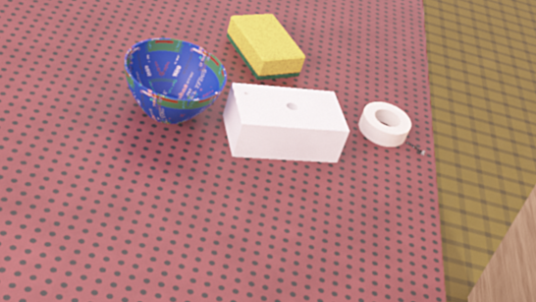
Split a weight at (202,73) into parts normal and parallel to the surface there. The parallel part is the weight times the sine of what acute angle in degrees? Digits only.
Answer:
65
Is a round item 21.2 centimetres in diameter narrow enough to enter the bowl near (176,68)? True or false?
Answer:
false
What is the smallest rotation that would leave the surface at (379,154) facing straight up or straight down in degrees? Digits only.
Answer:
0
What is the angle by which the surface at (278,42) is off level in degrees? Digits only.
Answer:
0
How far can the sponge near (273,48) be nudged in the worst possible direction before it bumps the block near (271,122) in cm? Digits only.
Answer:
6.8
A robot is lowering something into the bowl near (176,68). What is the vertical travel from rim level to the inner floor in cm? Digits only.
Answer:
5.2
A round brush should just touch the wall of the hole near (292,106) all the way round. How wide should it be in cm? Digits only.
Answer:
1.3
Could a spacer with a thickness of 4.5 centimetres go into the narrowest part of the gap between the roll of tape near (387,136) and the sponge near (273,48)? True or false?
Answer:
true
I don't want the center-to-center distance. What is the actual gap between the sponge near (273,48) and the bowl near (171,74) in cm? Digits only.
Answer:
8.0
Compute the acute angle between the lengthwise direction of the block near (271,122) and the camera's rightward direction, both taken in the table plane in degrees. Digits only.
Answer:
11
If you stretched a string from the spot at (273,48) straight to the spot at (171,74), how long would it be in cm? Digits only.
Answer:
13.5
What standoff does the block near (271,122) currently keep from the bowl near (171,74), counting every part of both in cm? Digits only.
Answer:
1.0
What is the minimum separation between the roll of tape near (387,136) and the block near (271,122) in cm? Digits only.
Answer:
4.5
